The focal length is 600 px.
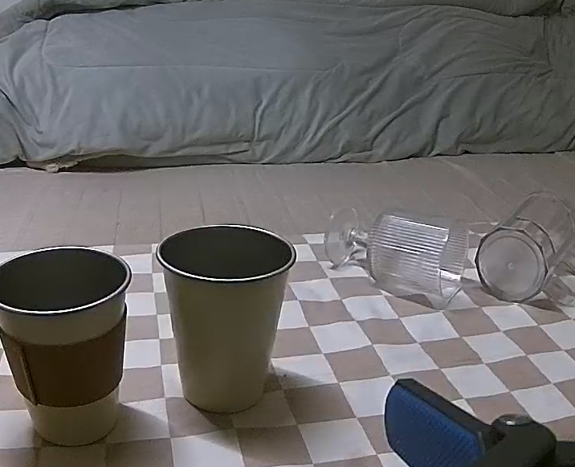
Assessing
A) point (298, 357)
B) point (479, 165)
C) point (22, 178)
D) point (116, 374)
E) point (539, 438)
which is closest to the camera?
point (539, 438)

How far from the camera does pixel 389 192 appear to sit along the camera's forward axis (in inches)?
41.51

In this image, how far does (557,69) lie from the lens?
144.8cm

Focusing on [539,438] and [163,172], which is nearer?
[539,438]

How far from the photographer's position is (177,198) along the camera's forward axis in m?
0.989

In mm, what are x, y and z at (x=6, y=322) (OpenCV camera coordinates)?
(-147, 48, 289)

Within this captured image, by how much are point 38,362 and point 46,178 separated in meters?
0.809

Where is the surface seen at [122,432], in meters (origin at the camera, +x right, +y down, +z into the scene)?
(-0.100, 0.124, 0.349)

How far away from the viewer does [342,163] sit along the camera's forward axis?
122.7 centimetres

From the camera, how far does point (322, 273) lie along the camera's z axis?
1.860 feet

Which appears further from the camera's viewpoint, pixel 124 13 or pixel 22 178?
pixel 124 13

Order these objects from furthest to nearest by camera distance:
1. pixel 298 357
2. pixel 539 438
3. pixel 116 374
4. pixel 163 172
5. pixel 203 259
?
pixel 163 172
pixel 298 357
pixel 203 259
pixel 116 374
pixel 539 438

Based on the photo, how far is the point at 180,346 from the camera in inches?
14.32

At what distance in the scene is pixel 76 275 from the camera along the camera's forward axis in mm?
350

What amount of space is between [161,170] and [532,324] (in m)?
0.806

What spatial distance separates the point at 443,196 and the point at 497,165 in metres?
0.264

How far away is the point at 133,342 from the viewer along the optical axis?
0.442m

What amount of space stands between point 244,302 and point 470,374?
19.8 cm

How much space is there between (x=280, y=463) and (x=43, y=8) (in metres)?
1.243

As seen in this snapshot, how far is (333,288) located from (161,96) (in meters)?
0.714

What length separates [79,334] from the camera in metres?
0.296

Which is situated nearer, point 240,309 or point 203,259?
point 240,309

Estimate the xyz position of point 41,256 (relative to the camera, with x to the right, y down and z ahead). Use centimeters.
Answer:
(-15.0, 1.4, 34.5)
